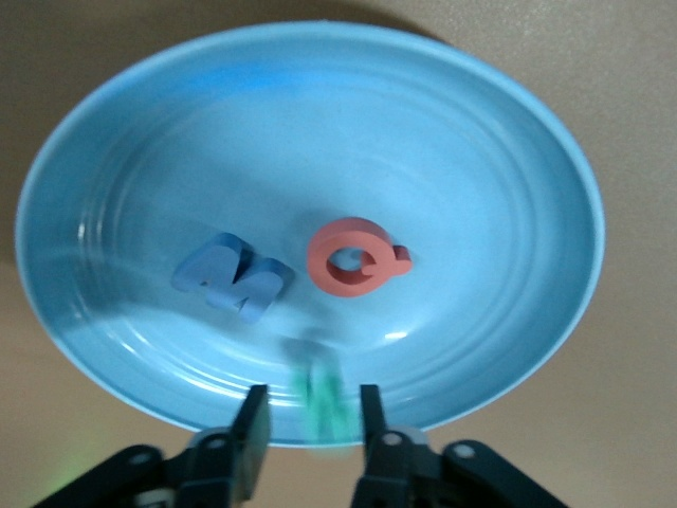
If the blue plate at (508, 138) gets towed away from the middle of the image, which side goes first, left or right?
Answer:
right
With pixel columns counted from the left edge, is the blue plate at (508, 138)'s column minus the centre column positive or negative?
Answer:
positive
